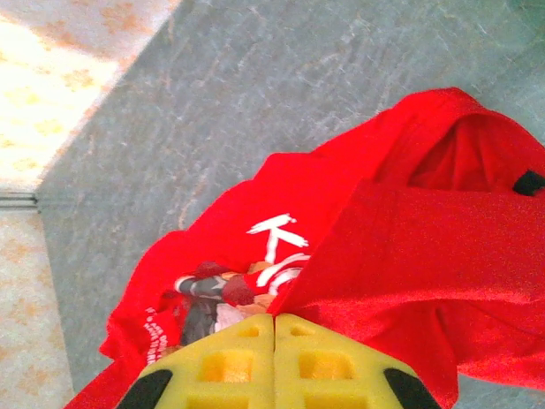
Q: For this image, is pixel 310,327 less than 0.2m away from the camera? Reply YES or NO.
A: YES
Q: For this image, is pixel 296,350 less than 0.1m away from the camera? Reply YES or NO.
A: YES
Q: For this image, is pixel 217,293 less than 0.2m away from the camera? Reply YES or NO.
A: NO
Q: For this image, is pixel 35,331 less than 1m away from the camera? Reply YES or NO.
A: YES
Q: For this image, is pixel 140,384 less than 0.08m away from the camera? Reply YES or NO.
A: YES
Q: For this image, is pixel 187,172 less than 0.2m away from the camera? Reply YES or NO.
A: NO
